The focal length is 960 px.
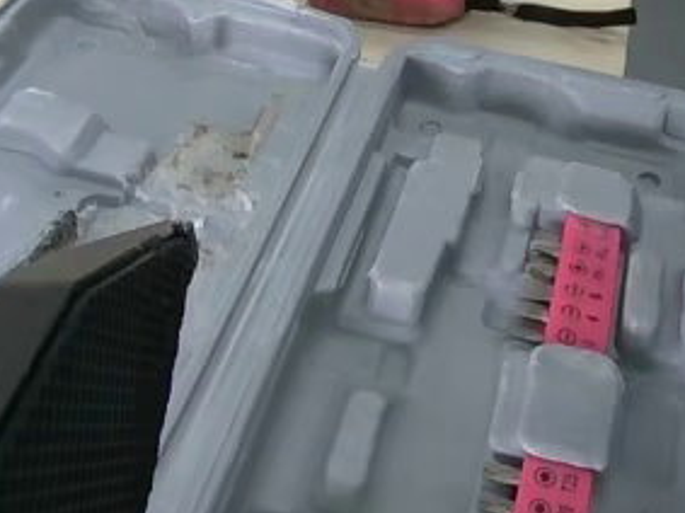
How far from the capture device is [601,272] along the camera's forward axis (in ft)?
0.823

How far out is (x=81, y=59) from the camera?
32.3 cm

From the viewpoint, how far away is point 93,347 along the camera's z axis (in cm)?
7.6

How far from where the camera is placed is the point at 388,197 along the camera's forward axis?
27.4 cm

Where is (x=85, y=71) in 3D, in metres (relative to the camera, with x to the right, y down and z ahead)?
(-0.084, -0.061, 0.318)

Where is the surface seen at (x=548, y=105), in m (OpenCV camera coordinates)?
(0.067, -0.049, 0.303)

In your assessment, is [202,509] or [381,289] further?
[381,289]

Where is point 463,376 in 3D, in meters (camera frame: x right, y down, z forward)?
(0.031, 0.030, 0.243)

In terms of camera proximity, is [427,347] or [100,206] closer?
[427,347]

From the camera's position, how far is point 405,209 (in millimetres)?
265

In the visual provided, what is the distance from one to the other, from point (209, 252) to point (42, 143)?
62mm

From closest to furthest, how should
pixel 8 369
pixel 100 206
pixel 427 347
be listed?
pixel 8 369
pixel 427 347
pixel 100 206

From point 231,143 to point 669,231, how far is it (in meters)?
0.134

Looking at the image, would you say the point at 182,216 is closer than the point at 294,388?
No

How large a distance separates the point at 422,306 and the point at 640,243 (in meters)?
0.068

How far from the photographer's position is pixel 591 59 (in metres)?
0.337

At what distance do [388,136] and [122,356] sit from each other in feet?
0.710

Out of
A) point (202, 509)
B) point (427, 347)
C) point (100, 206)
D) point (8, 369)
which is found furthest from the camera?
point (100, 206)

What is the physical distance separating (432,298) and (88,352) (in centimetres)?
18.5

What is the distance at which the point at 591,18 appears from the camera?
0.347 meters

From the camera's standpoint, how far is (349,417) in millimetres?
231

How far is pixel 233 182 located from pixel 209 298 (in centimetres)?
4.2

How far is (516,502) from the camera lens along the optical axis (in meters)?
0.211
